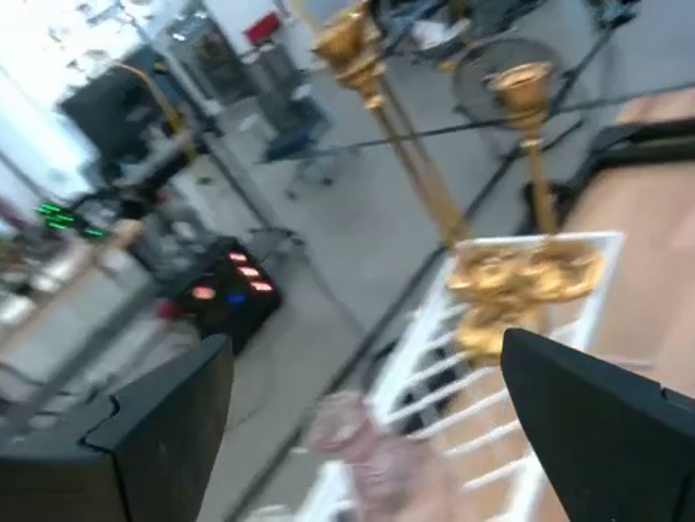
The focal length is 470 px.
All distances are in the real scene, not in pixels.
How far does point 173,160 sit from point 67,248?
0.799 metres

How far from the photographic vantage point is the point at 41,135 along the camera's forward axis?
292.0 centimetres

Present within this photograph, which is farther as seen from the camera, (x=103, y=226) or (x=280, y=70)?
(x=280, y=70)

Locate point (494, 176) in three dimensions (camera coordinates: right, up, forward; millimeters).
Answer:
(764, 443, 2502)

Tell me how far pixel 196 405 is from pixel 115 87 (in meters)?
2.888

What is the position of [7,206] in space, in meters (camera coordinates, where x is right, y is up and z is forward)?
(-2.050, 0.328, 2.694)

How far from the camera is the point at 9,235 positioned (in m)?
2.392

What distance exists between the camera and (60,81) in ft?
9.980

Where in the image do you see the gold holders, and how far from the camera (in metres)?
(513, 276), 0.377 metres

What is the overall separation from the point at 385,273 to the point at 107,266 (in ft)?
5.170

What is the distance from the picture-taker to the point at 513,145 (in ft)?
8.653

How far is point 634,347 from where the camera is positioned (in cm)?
45.5

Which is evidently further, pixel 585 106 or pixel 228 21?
pixel 228 21

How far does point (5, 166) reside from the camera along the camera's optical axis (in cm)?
270.7

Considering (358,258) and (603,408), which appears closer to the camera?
(603,408)

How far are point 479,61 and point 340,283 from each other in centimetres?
136.7

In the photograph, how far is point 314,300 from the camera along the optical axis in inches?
99.07

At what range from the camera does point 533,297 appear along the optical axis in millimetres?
356
